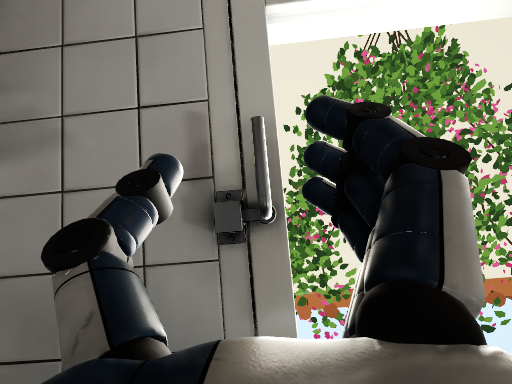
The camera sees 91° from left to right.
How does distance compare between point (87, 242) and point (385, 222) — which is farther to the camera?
point (87, 242)

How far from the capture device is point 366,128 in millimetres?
90

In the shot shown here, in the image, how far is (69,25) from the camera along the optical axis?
345 millimetres

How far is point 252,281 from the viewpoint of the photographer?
31.7 centimetres

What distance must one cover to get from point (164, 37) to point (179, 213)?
23.3 cm

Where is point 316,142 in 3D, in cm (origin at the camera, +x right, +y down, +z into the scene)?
(3.1, -2.5, 12.8)

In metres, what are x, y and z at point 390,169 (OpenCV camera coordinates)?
(0.042, -0.007, 0.080)

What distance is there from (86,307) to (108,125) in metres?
0.320

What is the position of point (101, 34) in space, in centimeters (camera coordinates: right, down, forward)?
(-20.8, -21.2, 34.1)

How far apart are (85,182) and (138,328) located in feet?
1.049

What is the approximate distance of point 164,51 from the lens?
333 millimetres

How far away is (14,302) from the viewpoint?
30.8 centimetres

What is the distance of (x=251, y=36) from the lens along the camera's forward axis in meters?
0.324

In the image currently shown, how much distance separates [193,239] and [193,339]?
0.372 feet

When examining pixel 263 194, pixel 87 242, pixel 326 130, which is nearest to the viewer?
pixel 87 242

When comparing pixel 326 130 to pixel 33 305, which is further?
pixel 33 305

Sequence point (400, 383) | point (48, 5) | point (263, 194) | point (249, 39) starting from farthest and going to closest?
point (48, 5) > point (249, 39) > point (263, 194) > point (400, 383)

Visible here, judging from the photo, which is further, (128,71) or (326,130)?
(128,71)

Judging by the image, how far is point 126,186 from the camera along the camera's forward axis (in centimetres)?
10.9

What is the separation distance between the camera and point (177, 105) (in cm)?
32.4

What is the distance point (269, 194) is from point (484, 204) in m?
1.613

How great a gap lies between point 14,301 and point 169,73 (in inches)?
13.38

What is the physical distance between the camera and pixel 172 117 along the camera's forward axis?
32.2 centimetres
